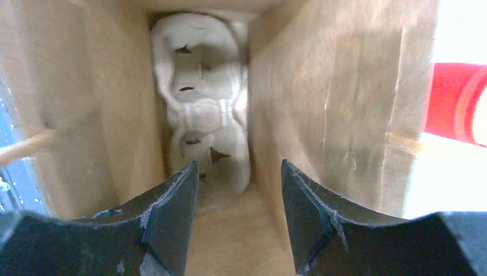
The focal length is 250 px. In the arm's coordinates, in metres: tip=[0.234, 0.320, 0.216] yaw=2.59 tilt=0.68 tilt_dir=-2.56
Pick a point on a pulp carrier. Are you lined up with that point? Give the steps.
Pulp carrier: pixel (207, 126)
Spot straight below the gripper: (198, 119)
Offset right in the picture ≈ 0.009 m
Offset up in the picture ≈ -0.009 m
Picture right, in the arm's axes = (cos(yaw), sin(yaw)) = (cos(2.59), sin(2.59)) = (-0.852, 0.524)
Picture up, in the arm's axes = (-sin(yaw), cos(yaw)) = (-0.524, -0.852)
Move = offset right · picture right + offset up · picture up = 0.009 · (-0.852, 0.524) + (-0.009) · (-0.524, -0.852) = (-0.003, 0.012) m
Target = tip + move = (0.234, 0.320) + (-0.003, 0.012) = (0.231, 0.332) m
Distance to move = √((-0.003)² + 0.012²) = 0.012 m
Lined up (within 0.02 m)? 0.012 < 0.02, so yes
